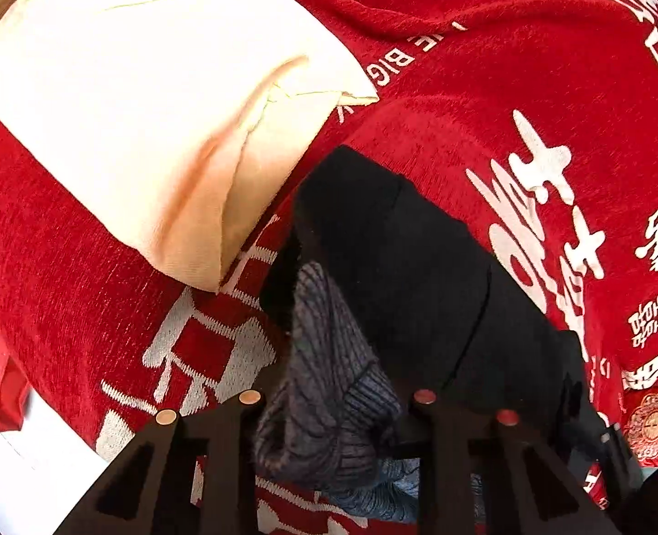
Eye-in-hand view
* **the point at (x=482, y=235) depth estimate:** 225 mm
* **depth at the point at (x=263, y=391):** 87 mm
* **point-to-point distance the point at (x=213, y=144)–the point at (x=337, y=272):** 102 mm
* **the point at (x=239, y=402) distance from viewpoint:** 79 mm
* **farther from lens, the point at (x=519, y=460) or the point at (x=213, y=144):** the point at (x=213, y=144)
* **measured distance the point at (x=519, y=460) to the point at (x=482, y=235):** 213 mm
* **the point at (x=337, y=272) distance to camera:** 122 mm
